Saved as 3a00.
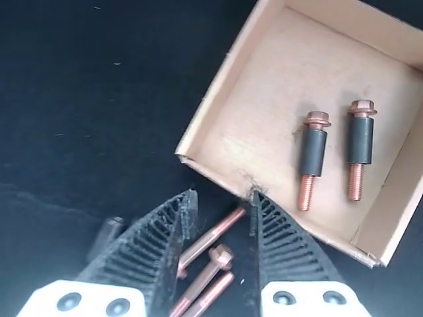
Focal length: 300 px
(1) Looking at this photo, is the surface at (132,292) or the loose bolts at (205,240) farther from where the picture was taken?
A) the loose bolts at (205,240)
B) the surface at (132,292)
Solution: A
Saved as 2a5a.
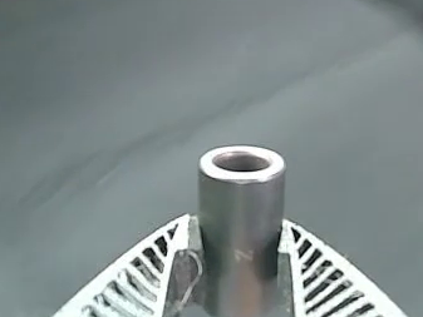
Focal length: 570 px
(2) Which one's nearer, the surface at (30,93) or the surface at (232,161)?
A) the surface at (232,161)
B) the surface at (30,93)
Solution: A
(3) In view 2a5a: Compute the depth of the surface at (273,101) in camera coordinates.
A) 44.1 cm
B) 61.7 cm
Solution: A
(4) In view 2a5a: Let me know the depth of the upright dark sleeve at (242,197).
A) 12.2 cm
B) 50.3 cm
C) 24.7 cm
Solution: A
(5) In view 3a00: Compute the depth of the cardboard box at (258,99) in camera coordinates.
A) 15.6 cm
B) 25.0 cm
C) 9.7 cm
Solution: B
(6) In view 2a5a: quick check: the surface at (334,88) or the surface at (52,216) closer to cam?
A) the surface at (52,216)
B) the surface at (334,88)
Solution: A
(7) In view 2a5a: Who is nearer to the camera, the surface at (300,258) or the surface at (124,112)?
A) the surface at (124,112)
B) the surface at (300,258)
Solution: B
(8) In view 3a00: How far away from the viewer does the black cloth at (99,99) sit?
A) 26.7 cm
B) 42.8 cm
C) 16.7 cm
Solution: A
